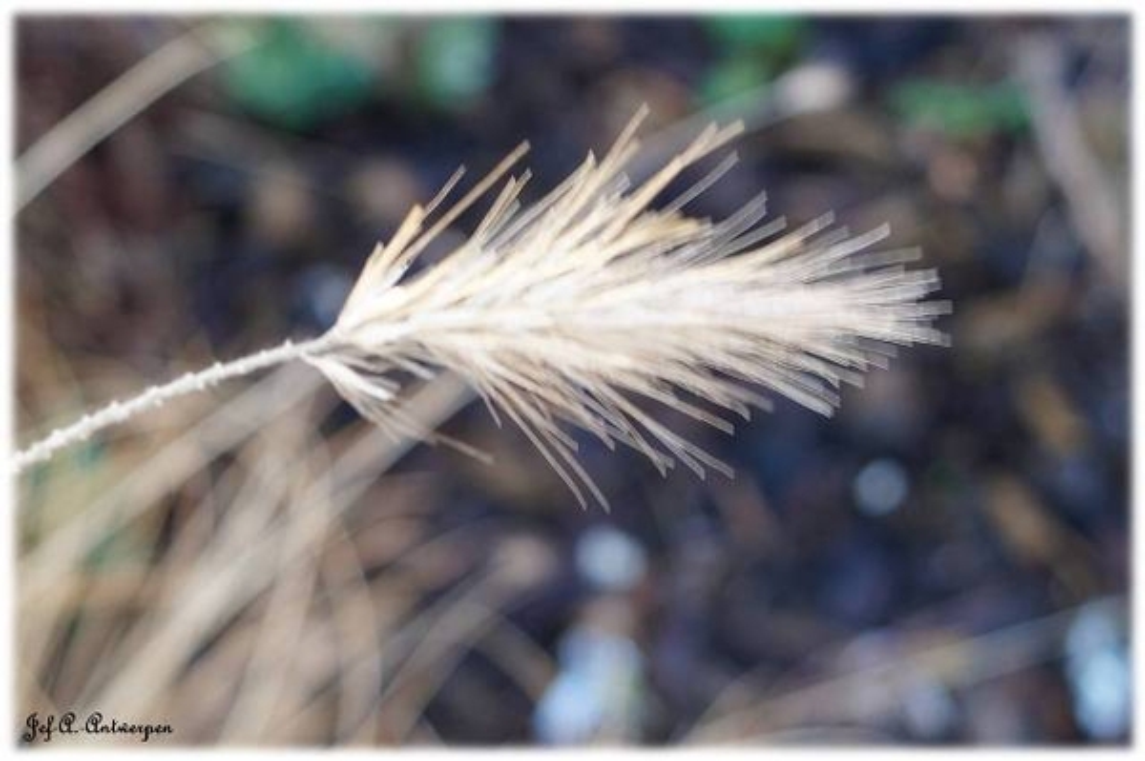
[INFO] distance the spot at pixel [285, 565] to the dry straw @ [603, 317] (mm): 154
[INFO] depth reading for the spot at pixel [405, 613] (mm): 376
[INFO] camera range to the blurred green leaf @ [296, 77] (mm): 376
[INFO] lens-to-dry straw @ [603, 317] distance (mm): 224
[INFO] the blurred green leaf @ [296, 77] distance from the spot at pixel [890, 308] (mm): 180
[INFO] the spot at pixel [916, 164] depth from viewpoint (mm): 375
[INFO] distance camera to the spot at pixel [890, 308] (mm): 223
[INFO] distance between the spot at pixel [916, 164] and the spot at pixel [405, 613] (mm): 122
